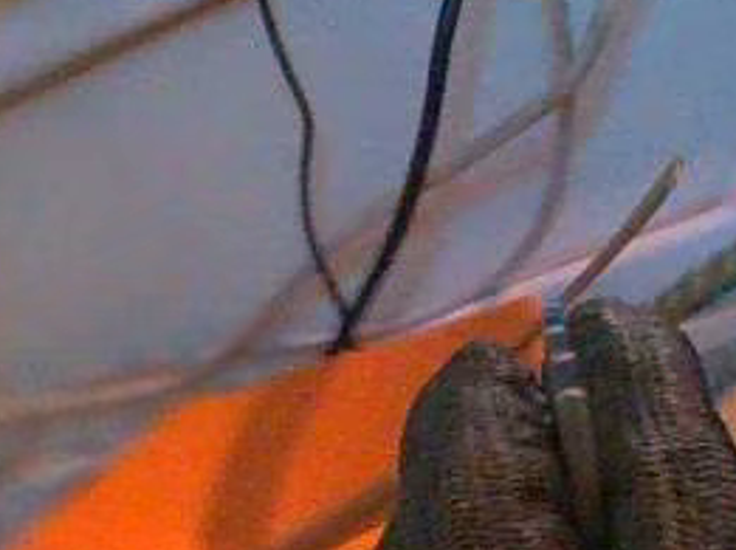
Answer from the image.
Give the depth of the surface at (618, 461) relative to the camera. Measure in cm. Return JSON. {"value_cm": 7.4}
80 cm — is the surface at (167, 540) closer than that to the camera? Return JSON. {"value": true}
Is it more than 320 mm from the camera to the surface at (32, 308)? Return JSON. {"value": true}
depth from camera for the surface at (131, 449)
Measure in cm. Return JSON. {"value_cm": 40.8}
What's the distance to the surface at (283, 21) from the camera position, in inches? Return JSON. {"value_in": 18.2}
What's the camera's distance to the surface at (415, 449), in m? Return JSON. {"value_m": 0.082}
